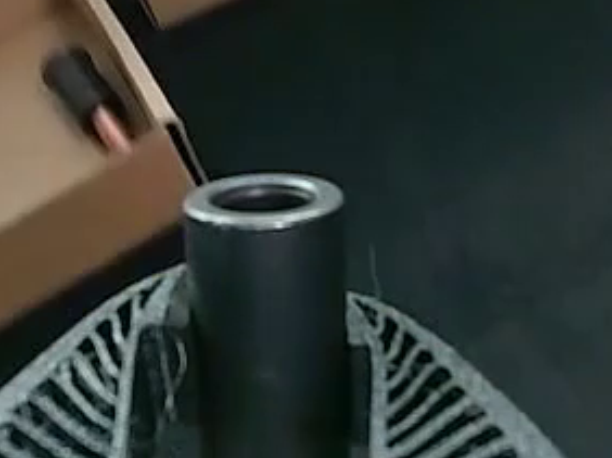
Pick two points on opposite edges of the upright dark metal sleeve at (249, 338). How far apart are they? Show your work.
Physical size ≈ 1.9 cm
Edge pixels: (195, 341), (346, 334)
Size in the image = √((346 − 195)² + (341 − 334)²) = 151 px
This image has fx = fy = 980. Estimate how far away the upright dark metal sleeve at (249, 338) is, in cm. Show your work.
Distance = focal length × physical size / size in the image = 980 × 1.9 / 151 = 12.3 cm
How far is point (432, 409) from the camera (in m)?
0.107
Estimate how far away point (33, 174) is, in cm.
37.3
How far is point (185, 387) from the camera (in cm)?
12.5
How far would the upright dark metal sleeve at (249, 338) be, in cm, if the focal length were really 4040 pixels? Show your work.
Distance = focal length × physical size / size in the image = 4040 × 1.9 / 151 = 50.8 cm
